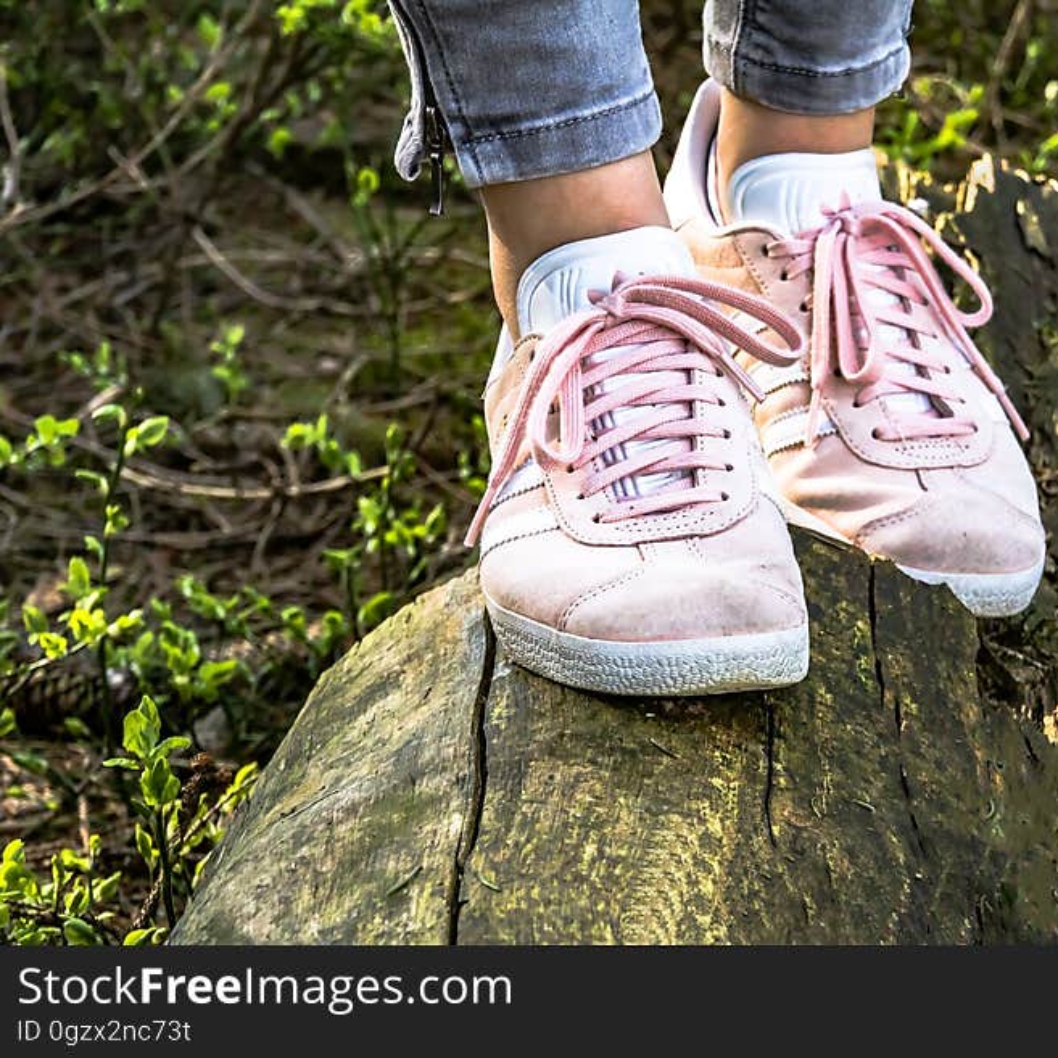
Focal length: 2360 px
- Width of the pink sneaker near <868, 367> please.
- 9.3 centimetres
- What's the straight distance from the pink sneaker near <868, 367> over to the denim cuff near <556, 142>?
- 14.3 centimetres
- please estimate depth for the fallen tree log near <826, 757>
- 70.5 centimetres
